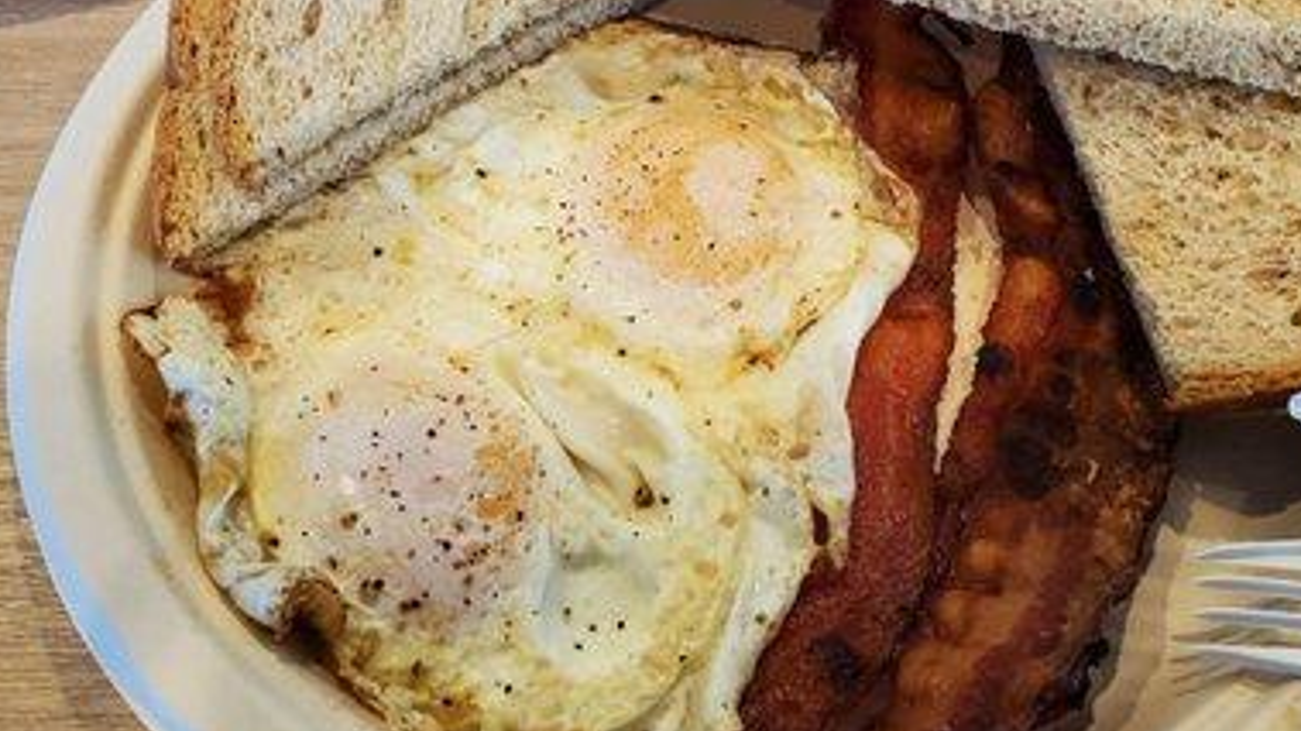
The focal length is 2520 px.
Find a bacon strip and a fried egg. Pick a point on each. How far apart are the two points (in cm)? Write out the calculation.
Bacon strip: at (1028, 468), depth ≈ 40.3 cm
Fried egg: at (547, 410), depth ≈ 41.8 cm
Difference in the image plane ≈ 7.8 cm
Depth difference = 41.8 - 40.3 = 1.5 cm
Straight-line distance = √(difference in the image plane² + depth difference²) = √(7.8² + 1.5²) = 7.9 cm
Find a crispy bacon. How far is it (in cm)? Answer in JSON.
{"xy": [880, 396], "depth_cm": 42.3}
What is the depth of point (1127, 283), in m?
0.437
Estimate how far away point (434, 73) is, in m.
0.455
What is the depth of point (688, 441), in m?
0.414
